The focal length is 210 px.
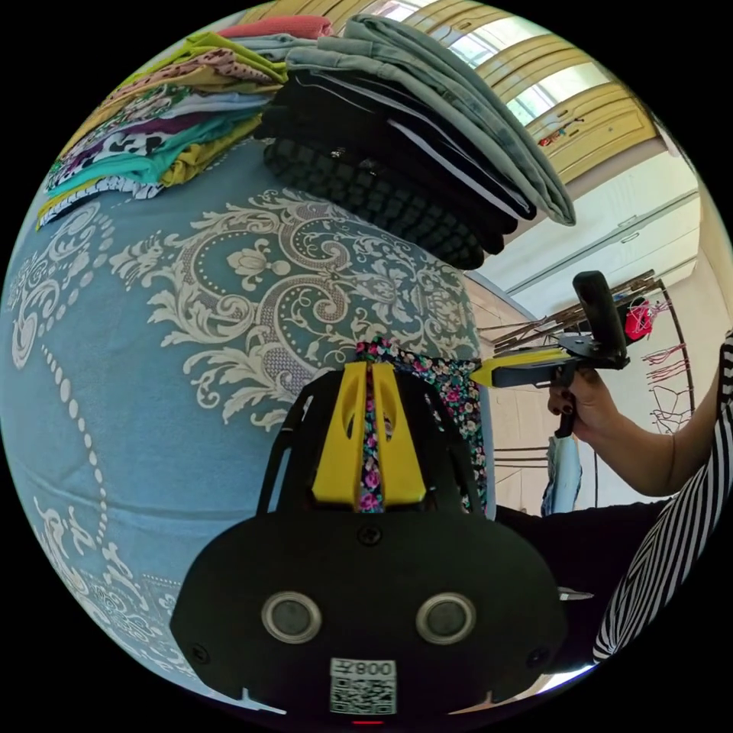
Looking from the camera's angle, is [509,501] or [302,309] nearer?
[302,309]

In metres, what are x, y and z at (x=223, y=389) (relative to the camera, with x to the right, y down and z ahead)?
(-0.152, 0.017, 0.189)

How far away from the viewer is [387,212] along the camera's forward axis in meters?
0.333

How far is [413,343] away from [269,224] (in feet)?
0.940

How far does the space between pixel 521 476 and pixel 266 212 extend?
2492 mm

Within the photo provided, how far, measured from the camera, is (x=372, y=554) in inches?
1.66

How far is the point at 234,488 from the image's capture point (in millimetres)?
172

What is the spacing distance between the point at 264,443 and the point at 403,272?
13.58 inches

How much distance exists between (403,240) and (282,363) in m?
0.354

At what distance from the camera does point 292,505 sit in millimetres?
58

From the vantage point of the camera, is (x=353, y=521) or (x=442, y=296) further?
(x=442, y=296)

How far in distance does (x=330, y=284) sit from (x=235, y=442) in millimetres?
232

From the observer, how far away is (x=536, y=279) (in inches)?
68.97

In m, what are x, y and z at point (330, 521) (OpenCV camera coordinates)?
(-0.011, 0.041, 0.050)

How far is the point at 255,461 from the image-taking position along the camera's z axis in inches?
7.47

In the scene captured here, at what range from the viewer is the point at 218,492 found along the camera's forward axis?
16.3 centimetres

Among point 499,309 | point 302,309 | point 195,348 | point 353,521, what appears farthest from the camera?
point 499,309

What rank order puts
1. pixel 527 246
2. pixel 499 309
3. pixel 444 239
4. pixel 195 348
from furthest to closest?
pixel 499 309 → pixel 527 246 → pixel 444 239 → pixel 195 348

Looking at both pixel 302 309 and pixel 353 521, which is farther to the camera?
pixel 302 309

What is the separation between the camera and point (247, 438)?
19.2 centimetres

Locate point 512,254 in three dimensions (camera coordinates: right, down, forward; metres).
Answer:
(1.344, -1.123, 1.575)

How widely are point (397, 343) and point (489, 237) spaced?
0.321 metres

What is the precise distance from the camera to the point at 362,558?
4.1 centimetres
